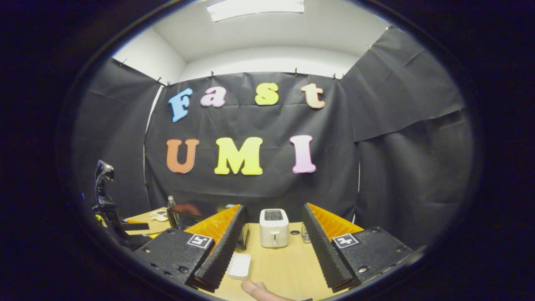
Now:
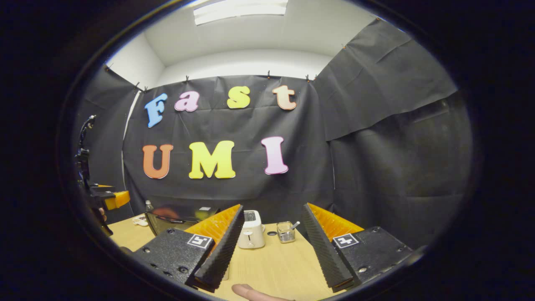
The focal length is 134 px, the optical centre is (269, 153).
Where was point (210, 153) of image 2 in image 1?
[238, 149]
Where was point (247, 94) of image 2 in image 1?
[275, 91]
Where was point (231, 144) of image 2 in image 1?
[260, 140]
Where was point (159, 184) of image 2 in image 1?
[183, 178]
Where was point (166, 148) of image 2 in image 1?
[191, 143]
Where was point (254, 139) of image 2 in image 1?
[283, 136]
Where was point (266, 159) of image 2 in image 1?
[294, 158]
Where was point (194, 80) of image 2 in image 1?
[220, 75]
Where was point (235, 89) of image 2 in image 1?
[263, 86]
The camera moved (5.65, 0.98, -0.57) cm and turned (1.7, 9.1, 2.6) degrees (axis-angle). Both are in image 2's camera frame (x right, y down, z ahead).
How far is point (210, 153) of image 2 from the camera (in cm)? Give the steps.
Same point in image 1: (238, 149)
Lens distortion: small
Corrected for the turn = (238, 149) rotated by (-1.7, -9.1, -2.6) degrees = (214, 155)
Shift in x = 214 − 210 = 4 px, too small to triangulate
Depth by eye ≈ 94.9 cm
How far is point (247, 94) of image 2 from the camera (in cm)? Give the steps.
Same point in image 1: (275, 91)
Lens distortion: too large to triangulate
Depth by eye ≈ 107.6 cm
